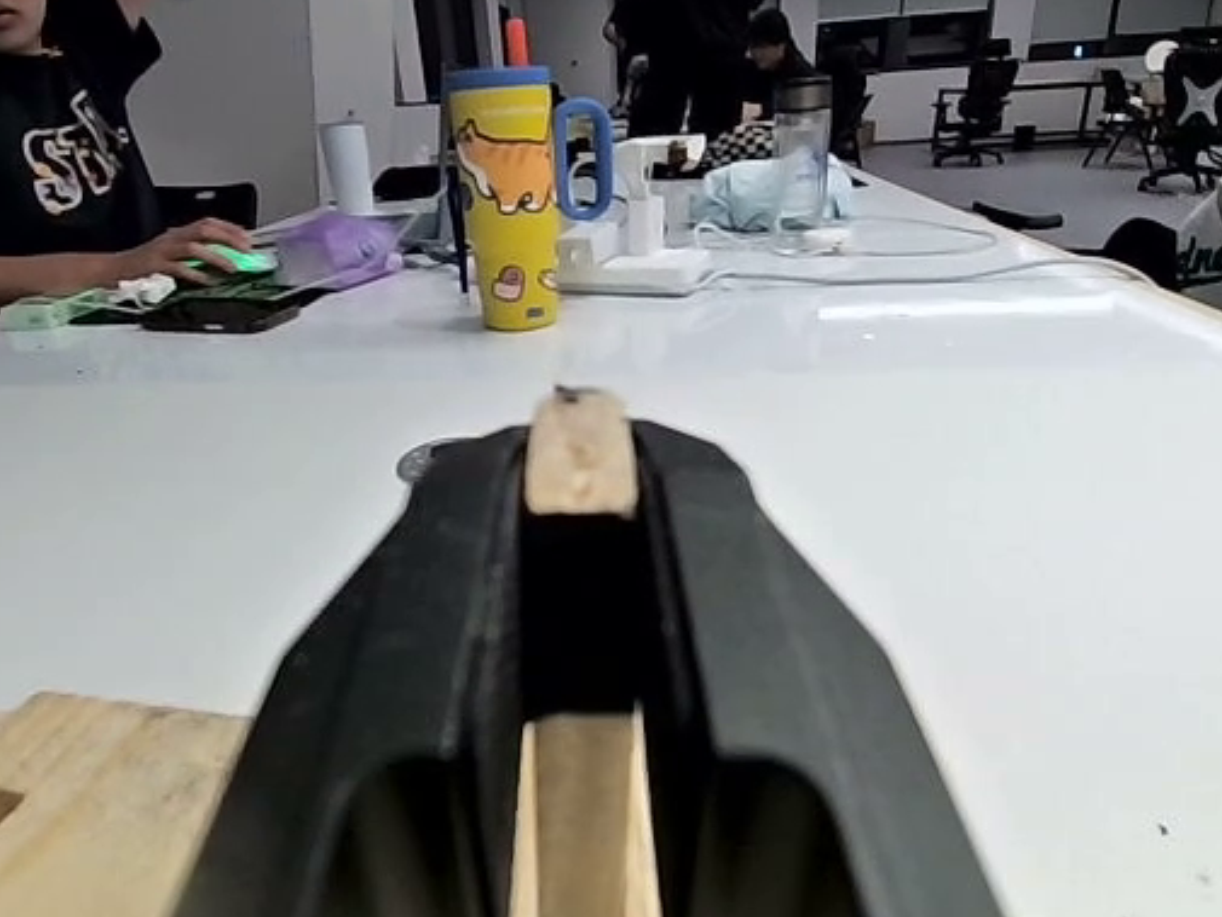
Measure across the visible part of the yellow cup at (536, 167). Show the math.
Actual size ~ 16.6 cm
Edges: (520, 69), (558, 291)
Size in pixels = sqrt((558 - 520)**2 + (291 - 69)**2) = 225 px
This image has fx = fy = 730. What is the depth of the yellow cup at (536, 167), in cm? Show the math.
Depth = focal length * actual size / size in pixels = 730 * 16.6 / 225 = 53.9 cm
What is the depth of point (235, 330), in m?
0.61
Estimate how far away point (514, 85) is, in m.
0.54
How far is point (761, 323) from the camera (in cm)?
56.0
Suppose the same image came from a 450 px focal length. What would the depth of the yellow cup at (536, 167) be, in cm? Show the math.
Depth = focal length * actual size / size in pixels = 450 * 16.6 / 225 = 33.2 cm
